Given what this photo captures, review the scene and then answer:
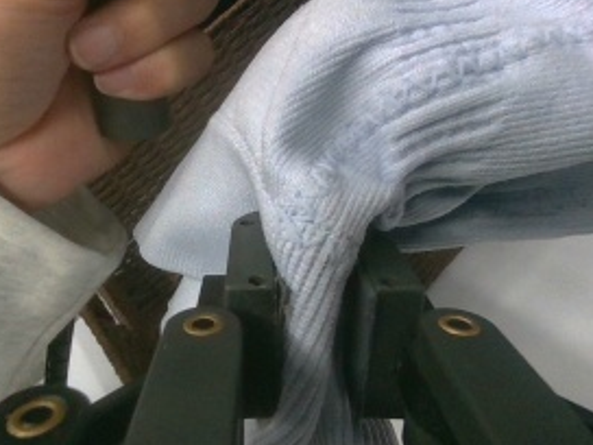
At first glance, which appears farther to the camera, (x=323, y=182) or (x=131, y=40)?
(x=131, y=40)

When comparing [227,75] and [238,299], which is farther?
[227,75]

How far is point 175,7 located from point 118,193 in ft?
1.03

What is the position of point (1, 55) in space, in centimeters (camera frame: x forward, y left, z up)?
(12.2, 8.0, 4.5)

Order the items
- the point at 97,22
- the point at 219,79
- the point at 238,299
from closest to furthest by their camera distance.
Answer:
the point at 238,299
the point at 97,22
the point at 219,79

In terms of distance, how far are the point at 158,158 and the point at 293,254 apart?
38.1 cm

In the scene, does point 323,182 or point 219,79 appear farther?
point 219,79

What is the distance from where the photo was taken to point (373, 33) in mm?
85

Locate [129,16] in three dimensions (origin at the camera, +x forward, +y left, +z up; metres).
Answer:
(0.133, 0.048, 0.059)

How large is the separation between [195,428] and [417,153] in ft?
0.19

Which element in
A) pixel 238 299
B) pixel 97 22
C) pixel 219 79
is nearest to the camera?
pixel 238 299

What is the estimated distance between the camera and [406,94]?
3.29 inches

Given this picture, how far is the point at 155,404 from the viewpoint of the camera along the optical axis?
0.06m

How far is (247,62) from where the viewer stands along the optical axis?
1.499 ft

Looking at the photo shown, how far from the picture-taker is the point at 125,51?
0.14m

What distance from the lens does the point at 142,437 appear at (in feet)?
0.17

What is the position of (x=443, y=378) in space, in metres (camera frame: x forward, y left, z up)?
(0.064, -0.019, -0.020)

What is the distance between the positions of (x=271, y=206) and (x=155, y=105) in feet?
0.28

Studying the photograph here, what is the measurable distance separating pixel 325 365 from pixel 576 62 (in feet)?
0.23

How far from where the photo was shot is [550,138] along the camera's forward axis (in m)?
0.09

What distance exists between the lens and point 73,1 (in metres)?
0.12

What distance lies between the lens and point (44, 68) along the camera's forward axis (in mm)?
131

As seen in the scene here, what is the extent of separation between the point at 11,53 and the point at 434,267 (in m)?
0.27
